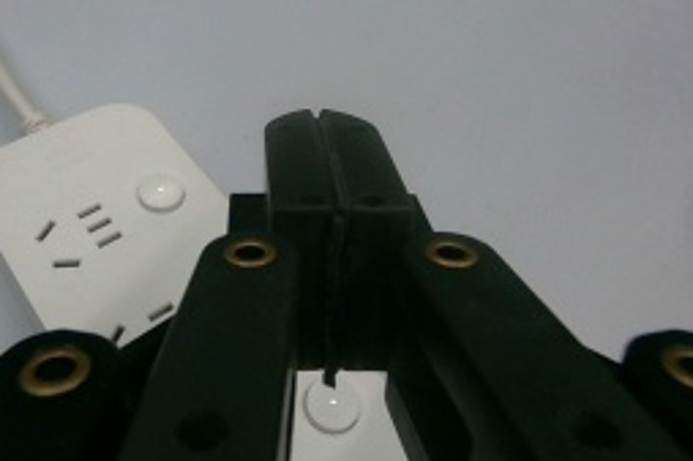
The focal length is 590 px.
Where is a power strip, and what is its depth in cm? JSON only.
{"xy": [99, 208], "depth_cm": 18.7}
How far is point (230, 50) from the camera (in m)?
0.289
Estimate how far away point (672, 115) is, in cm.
29.5
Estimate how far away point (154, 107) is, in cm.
26.0
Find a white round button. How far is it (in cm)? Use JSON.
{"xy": [328, 402], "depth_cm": 15.6}
